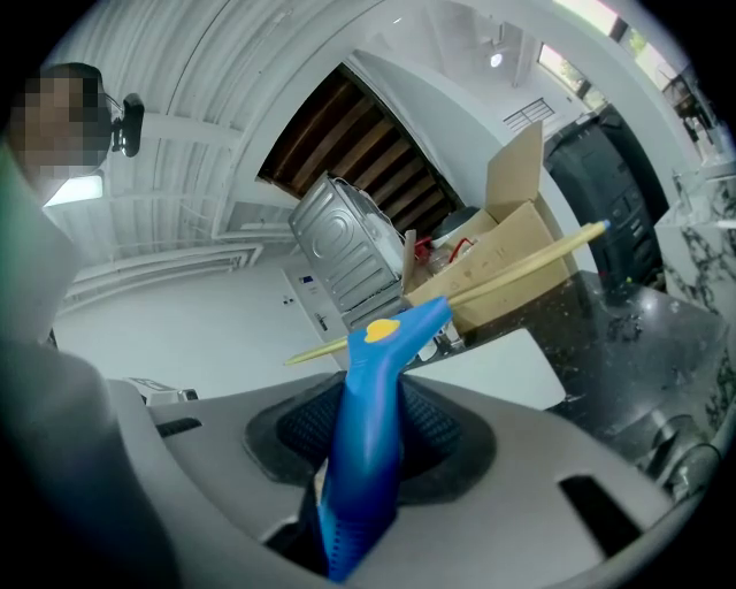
How far does the surface at (x=304, y=229) lie from the point of view of this shot? 1.13 m
How much greater is the camera distance to the surface at (x=393, y=183) than to the surface at (x=385, y=147)? 0.32 m
I'm trying to tell which is farther from the camera, the surface at (x=514, y=359) or the surface at (x=450, y=163). the surface at (x=450, y=163)
Distance from camera: which is greater, the surface at (x=209, y=326) or the surface at (x=285, y=379)? the surface at (x=285, y=379)
How far apart, point to point, are the surface at (x=450, y=163) and the surface at (x=285, y=379)? 2.98 m
What's the as-the-crow-flies distance from the surface at (x=209, y=326) to the surface at (x=393, y=183)? 2.66 m
